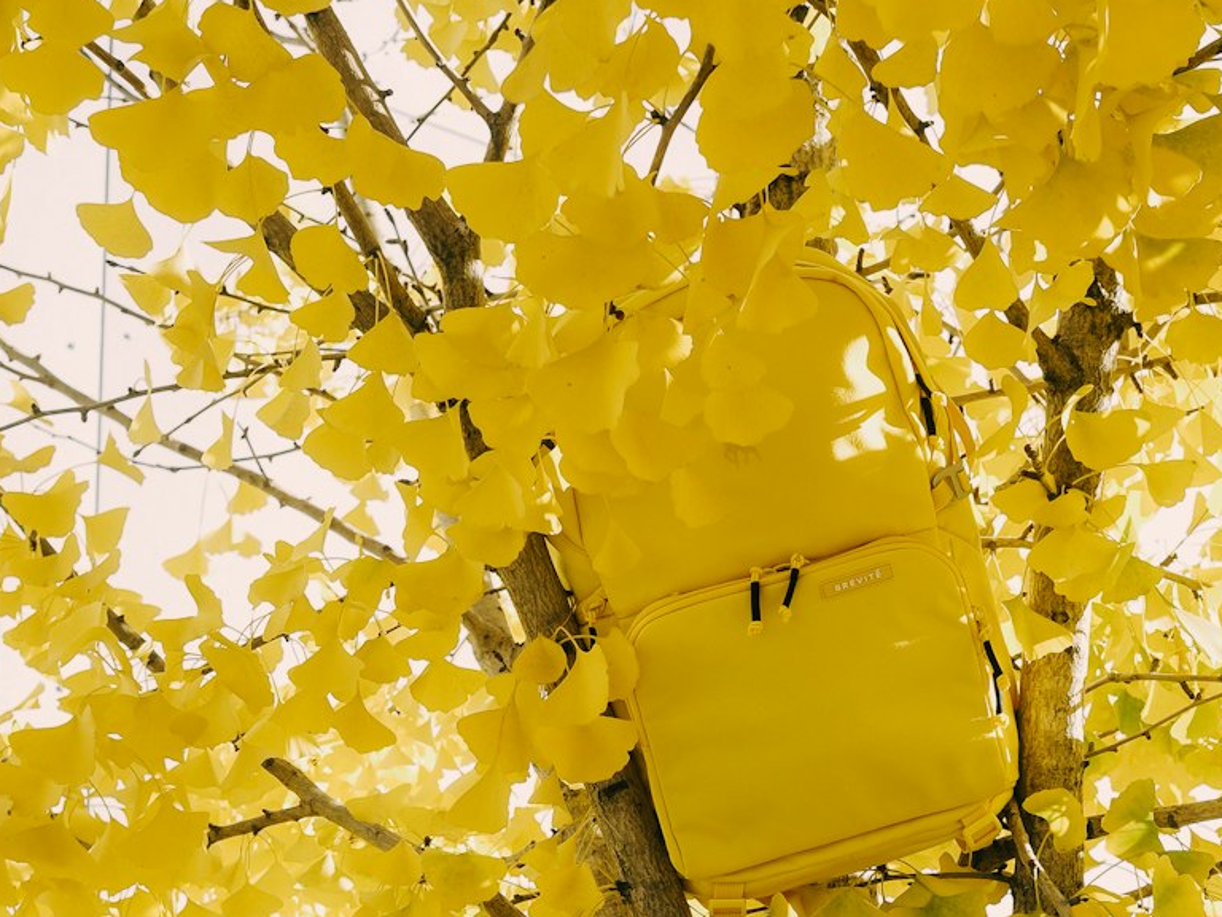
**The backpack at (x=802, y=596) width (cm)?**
Approximately 28.2 cm.

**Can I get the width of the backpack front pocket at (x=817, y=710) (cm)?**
The backpack front pocket at (x=817, y=710): about 24.7 cm.

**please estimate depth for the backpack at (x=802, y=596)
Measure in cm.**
It's about 163.7 cm away.

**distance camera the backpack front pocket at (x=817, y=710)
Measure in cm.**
164.5 cm.

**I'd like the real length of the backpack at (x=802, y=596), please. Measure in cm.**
About 41.6 cm.

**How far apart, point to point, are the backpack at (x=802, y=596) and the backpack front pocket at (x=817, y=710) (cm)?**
It comes to 8.0 cm.

